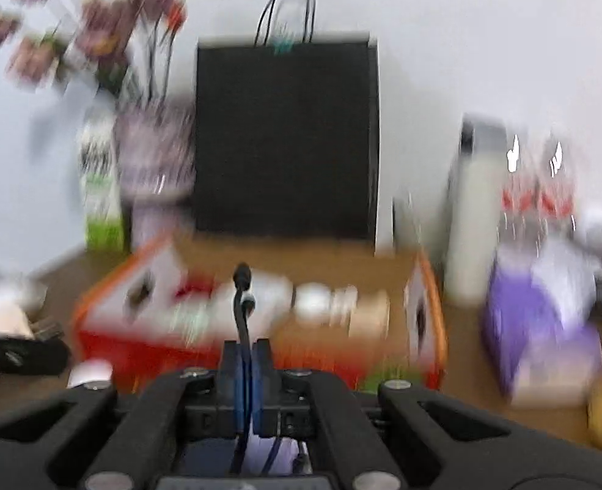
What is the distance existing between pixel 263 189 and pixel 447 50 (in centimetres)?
33.4

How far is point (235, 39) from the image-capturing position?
65.4 cm

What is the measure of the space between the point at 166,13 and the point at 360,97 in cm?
26.6

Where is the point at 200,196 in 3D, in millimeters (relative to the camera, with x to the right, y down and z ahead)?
(-145, -71, 646)

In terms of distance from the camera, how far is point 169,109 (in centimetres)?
61.8

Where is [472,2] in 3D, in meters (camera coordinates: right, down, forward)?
(0.254, -0.340, 0.550)

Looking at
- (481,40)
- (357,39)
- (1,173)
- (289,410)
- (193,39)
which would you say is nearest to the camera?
(289,410)

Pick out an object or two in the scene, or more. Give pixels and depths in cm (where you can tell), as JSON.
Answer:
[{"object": "orange box", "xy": [98, 322]}, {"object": "white bottle", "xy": [477, 218], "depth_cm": 53.1}, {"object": "black cable", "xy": [242, 287]}, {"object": "purple pack", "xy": [544, 334], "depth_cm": 36.0}]

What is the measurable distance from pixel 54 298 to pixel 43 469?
579 millimetres

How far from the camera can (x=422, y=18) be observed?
22.80 inches

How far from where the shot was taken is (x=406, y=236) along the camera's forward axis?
615 mm

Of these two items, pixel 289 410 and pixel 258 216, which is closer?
pixel 289 410

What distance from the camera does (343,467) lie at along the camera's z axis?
6.2cm

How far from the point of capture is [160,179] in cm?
64.5

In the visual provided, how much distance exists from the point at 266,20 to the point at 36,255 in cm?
73.7

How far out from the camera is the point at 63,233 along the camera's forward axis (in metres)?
0.886

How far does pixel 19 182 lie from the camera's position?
87.8cm

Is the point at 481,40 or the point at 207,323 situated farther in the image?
the point at 481,40
